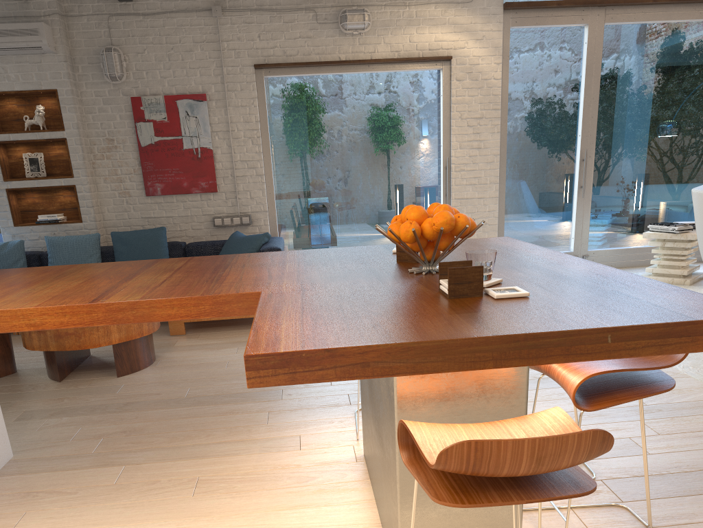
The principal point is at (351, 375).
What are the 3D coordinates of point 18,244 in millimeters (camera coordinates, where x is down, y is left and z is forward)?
(-1283, 3261, 5856)

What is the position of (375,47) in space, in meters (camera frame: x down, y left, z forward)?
(-3.32, -0.24, 6.07)

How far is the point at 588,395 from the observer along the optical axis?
179cm

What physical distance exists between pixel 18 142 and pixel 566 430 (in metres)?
6.40

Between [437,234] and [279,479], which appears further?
[279,479]

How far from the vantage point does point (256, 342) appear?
129 centimetres

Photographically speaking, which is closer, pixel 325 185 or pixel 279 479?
pixel 279 479

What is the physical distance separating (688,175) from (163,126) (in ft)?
19.2

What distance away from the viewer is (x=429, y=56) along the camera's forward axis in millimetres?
6139

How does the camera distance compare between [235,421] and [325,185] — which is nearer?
[235,421]

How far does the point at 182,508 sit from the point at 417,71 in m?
5.52

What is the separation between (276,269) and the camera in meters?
2.25

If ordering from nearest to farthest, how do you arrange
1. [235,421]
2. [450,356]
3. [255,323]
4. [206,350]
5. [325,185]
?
1. [450,356]
2. [255,323]
3. [235,421]
4. [206,350]
5. [325,185]

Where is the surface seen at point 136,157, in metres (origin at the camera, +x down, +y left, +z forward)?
(-2.25, 2.22, 6.19)

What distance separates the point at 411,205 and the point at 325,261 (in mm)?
528

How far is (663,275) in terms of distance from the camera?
618 cm

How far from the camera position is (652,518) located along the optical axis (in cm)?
219

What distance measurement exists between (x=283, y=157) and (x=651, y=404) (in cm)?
469

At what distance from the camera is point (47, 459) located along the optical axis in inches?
115

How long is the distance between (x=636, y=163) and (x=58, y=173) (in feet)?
20.6

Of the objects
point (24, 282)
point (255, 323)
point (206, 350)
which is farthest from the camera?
point (206, 350)

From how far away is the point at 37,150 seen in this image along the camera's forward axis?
608 centimetres

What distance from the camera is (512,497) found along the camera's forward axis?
121cm
